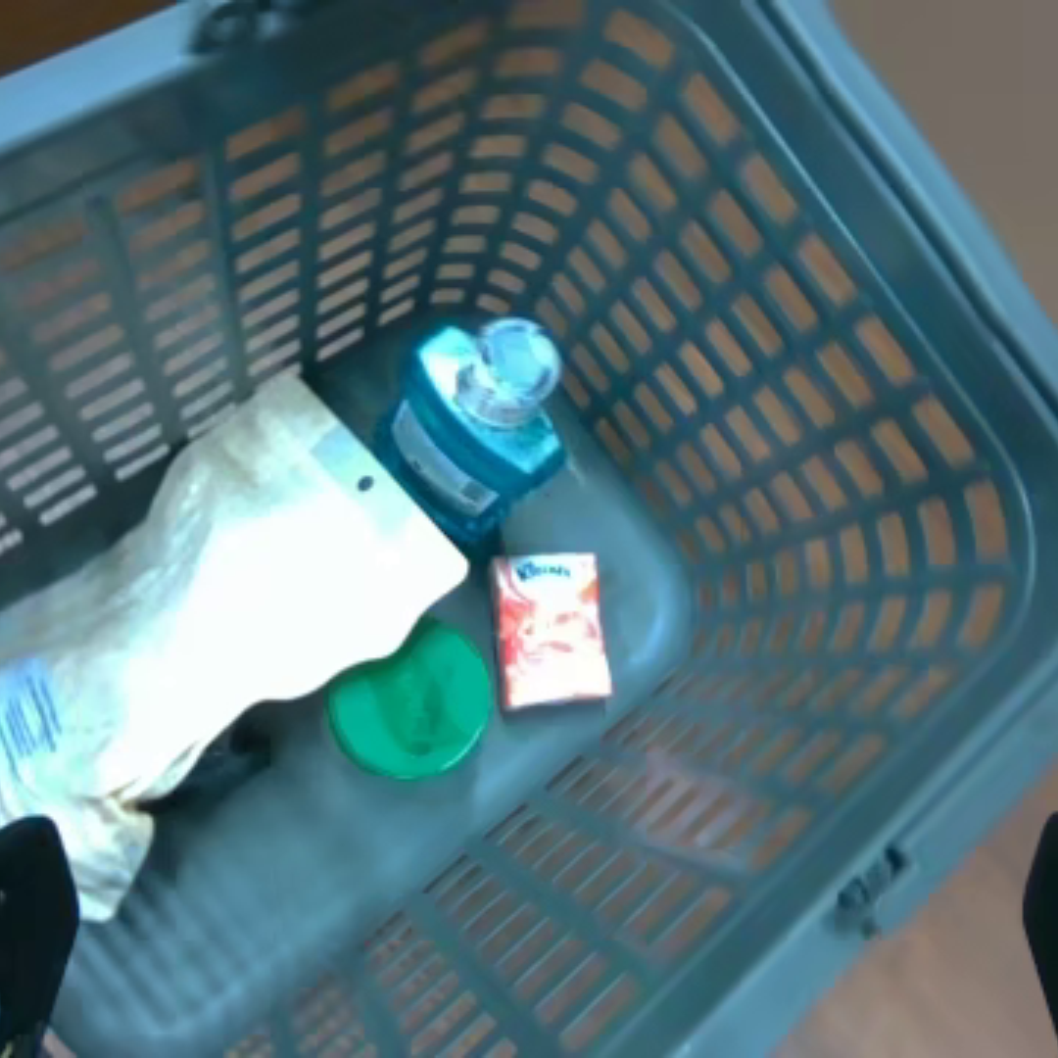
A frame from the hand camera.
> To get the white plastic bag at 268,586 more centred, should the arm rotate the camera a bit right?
no
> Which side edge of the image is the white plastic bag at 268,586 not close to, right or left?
right
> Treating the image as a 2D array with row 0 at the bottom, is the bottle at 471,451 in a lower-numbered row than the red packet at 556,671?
no
